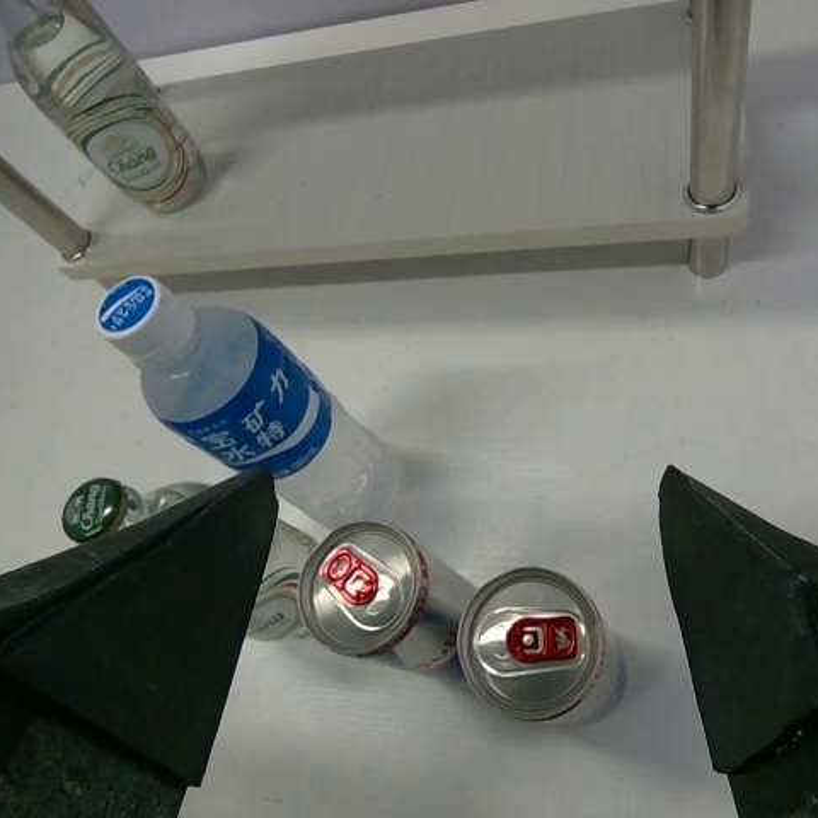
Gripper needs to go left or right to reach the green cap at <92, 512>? Left, as far as I can tell.
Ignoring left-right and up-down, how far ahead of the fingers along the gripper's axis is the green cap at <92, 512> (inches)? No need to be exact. Around 2 in forward.
